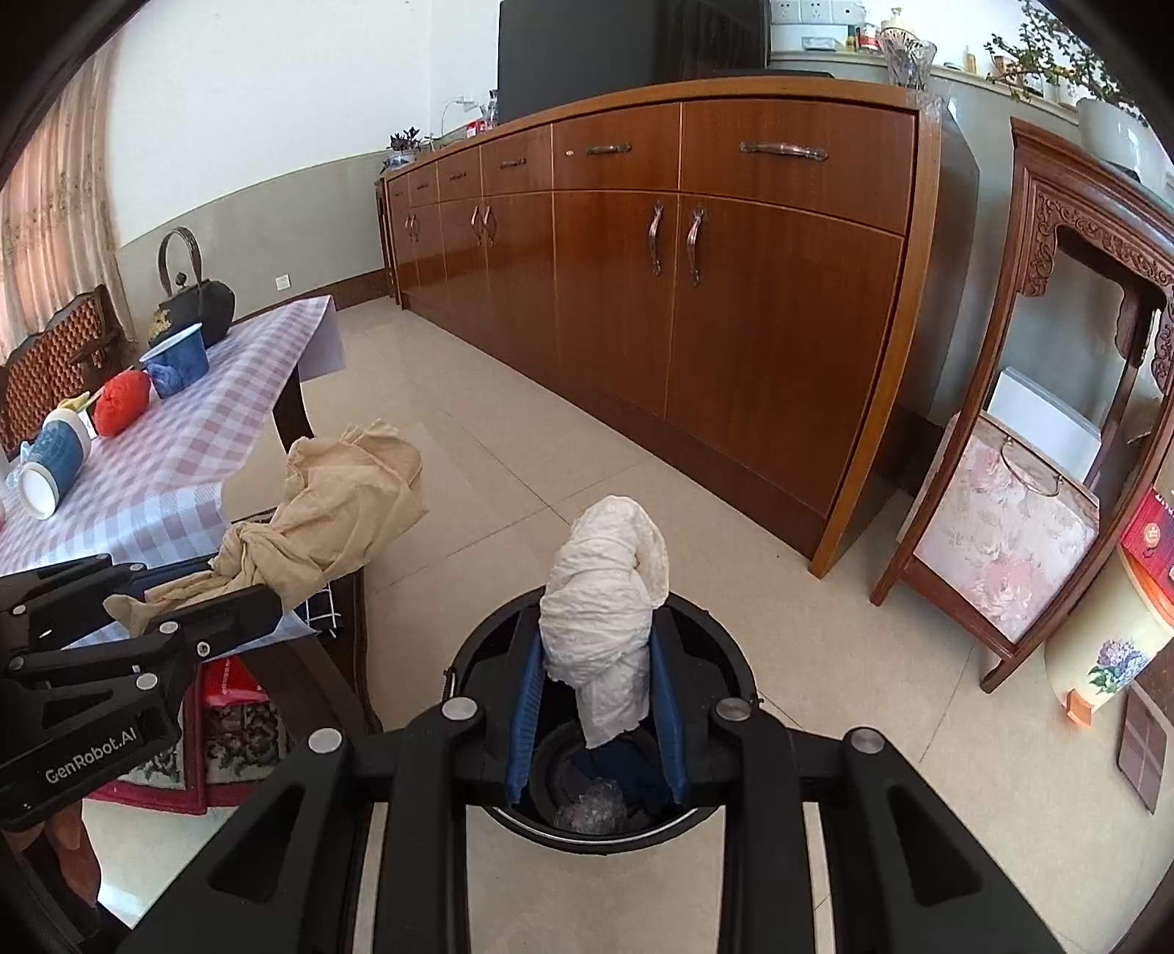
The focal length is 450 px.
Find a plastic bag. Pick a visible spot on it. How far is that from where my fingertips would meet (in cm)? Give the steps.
Where the fingertips would meet: at (596, 629), depth ≈ 12.9 cm
Plastic bag: at (609, 574), depth ≈ 11.3 cm
Ahead = object depth - fingertip depth = 11.3 - 12.9 = -1.6 cm
Right of the fingertips ≈ 0.3 cm
Down from the fingertips ≈ -1.9 cm
Straight-line distance = √(ahead² + right² + down²) = √((-1.6)² + 0.3² + (-1.9)²) = 2.5 cm
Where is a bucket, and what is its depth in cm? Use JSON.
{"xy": [556, 783], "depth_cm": 46.0}
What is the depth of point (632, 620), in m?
0.11
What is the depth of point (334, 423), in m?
1.15
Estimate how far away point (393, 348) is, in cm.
160.8
